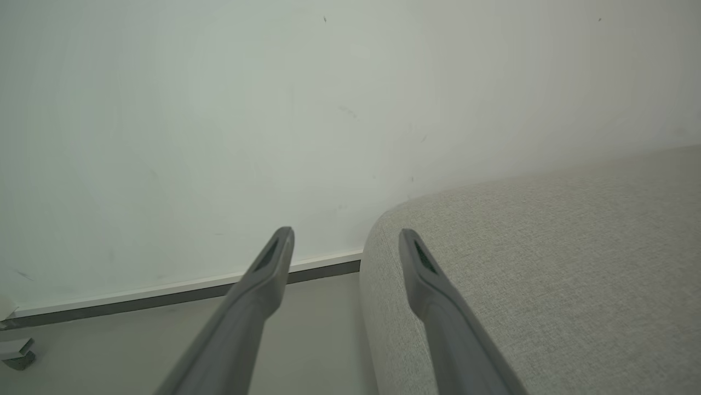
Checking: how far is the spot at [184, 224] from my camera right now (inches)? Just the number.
24.4
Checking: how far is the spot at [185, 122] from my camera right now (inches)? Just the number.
20.1
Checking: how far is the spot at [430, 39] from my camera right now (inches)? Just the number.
19.2
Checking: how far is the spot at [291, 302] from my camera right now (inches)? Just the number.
27.4
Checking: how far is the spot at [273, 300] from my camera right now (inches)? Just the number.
3.3
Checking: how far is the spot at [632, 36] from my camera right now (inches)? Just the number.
20.3
